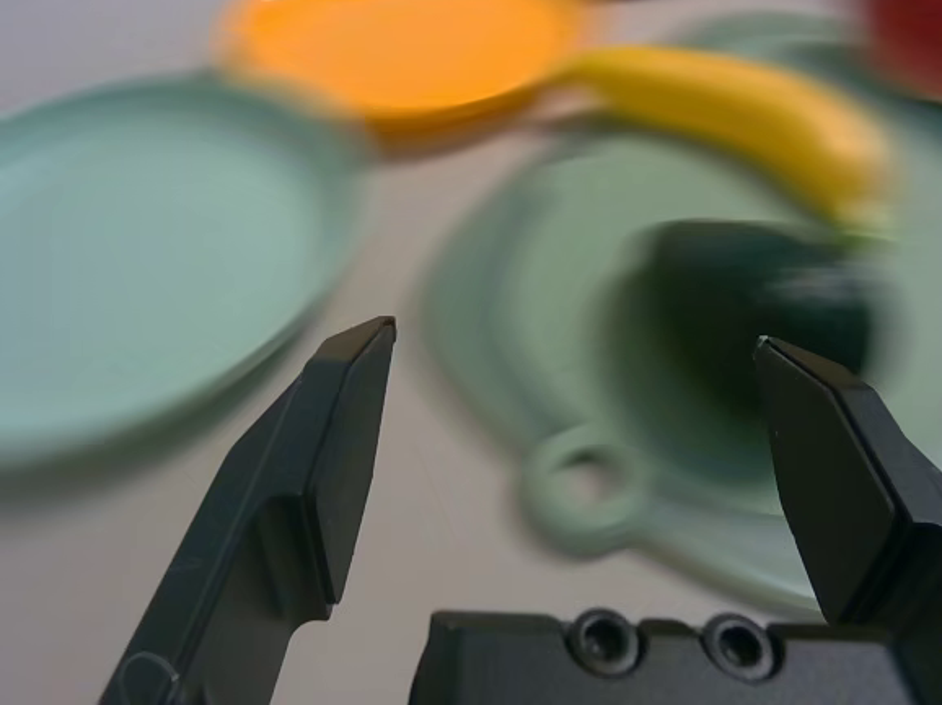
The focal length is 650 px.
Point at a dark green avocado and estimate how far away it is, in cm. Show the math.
Position in the image: (726, 282)
Edge pixels: (652, 315), (872, 315)
Span in pixels = 872 − 652 = 220 px
Physical span ≈ 6.7 cm
Depth = focal length × physical span ÷ span in pixels = 650 × 6.7 ÷ 220 = 19.8 cm
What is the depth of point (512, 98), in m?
0.328
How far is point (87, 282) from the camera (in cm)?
26.9
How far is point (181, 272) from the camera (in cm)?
27.1
